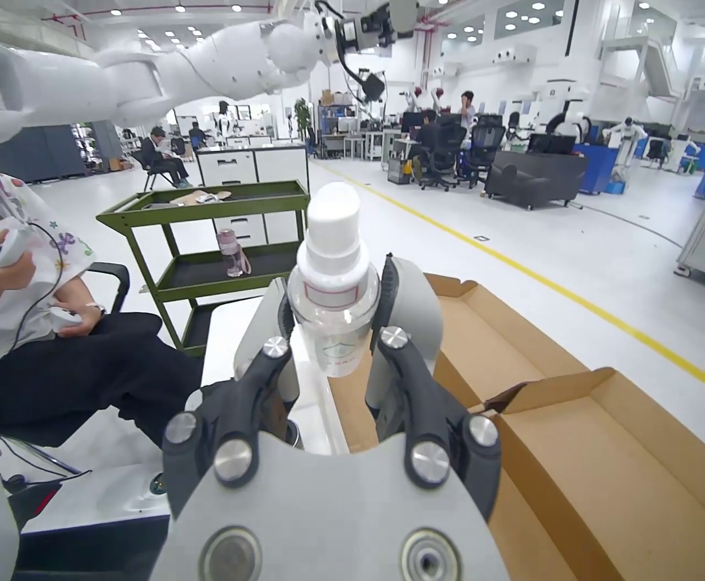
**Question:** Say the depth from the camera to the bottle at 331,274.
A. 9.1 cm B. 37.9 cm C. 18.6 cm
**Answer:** A

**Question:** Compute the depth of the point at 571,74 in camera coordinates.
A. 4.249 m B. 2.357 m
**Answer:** A

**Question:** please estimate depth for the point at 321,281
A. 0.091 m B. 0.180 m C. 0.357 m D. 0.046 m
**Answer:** A

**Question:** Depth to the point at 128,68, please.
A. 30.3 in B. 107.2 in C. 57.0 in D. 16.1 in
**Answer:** D

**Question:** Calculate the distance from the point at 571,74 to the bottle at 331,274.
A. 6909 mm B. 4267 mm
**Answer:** A

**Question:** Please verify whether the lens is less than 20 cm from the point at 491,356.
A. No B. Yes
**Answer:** A

